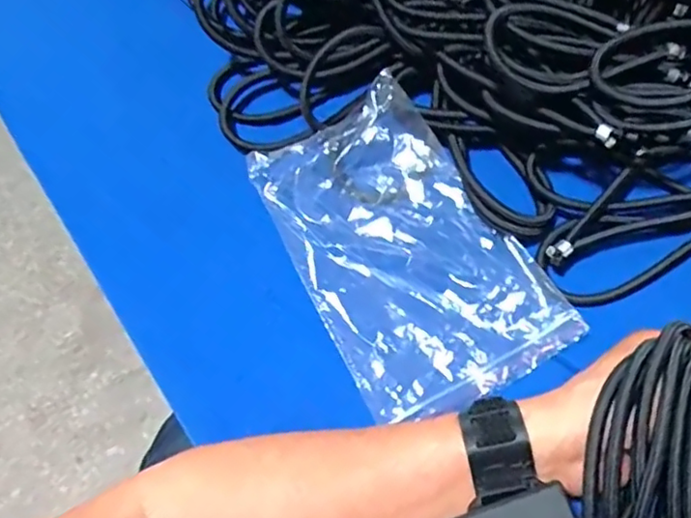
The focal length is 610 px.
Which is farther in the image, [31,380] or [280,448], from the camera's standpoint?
[31,380]

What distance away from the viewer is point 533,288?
0.420 metres

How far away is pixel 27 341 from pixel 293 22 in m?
0.974

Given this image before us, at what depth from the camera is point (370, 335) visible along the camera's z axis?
419 mm

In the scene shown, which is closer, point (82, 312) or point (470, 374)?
point (470, 374)

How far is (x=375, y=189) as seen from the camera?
0.463m

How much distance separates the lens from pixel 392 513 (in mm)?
328

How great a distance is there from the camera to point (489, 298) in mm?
423

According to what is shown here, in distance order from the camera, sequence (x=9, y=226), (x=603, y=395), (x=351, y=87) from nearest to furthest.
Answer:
(x=603, y=395), (x=351, y=87), (x=9, y=226)

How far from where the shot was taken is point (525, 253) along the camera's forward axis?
17.07 inches

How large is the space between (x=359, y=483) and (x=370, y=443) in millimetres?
23

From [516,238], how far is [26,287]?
1150 mm

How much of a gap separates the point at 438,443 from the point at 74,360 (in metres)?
1.031

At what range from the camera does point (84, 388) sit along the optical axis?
3.831 ft

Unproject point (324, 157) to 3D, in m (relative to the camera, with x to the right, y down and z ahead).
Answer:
(-0.016, -0.077, 0.463)

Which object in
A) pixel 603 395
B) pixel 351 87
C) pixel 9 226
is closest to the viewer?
pixel 603 395

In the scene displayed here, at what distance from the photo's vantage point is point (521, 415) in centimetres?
34.2

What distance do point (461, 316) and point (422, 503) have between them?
5.43 inches

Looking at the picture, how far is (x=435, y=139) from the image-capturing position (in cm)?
46.5

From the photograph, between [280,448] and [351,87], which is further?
[351,87]

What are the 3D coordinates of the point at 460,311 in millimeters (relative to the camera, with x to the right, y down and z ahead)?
(81, 37, 424)

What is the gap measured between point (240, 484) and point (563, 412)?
0.182 meters

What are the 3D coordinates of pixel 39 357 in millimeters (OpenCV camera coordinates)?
(-584, 188, 1209)
